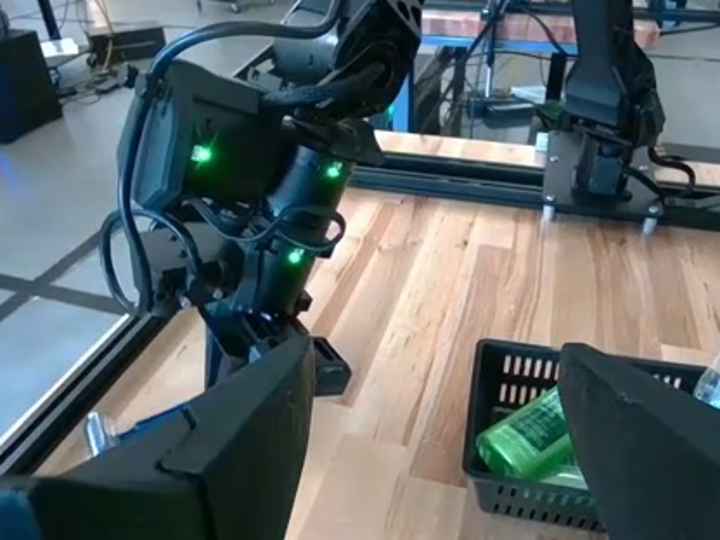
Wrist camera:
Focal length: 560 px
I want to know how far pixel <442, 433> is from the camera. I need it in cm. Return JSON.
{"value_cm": 38.6}
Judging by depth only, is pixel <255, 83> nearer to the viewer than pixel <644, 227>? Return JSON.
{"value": true}
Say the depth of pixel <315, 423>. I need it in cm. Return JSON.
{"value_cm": 39.8}
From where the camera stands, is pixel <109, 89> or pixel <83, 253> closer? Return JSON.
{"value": "pixel <83, 253>"}
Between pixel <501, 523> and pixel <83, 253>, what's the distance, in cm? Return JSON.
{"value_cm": 223.9}
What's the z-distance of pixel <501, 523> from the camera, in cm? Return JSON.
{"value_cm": 32.9}
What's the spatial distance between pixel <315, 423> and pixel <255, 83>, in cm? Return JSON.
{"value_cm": 22.9}
